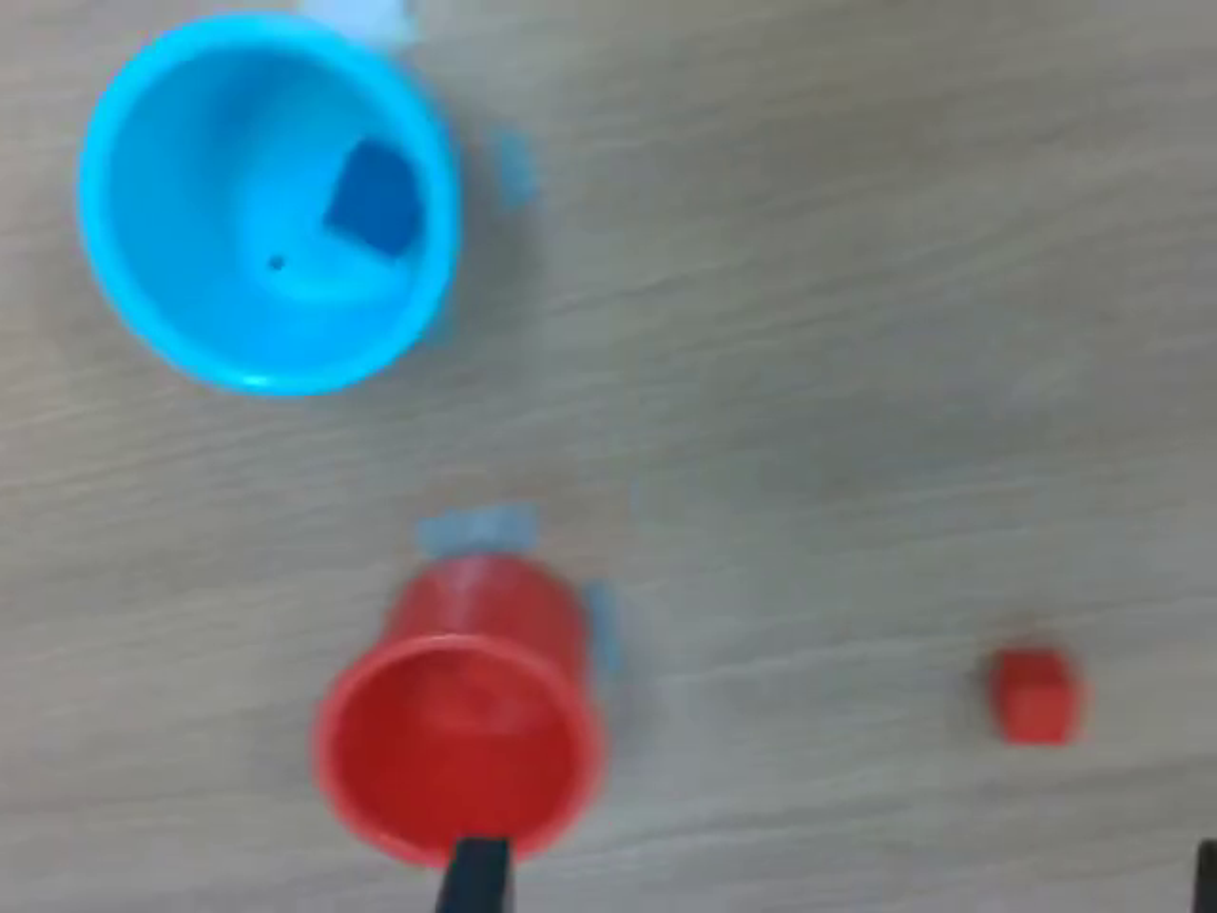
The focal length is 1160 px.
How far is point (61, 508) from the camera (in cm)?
43.2
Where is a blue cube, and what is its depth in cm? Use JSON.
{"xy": [373, 198], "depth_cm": 35.1}
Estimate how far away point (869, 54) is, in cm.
35.8
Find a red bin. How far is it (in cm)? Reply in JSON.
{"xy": [474, 611], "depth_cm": 38.7}
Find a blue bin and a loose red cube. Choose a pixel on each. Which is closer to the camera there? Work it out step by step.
Blue bin: pixel (172, 286), depth ≈ 33.9 cm
Loose red cube: pixel (1035, 693), depth ≈ 42.5 cm
Comparison: 33.9 < 42.5
Closer to the camera: blue bin
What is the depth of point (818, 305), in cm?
39.1
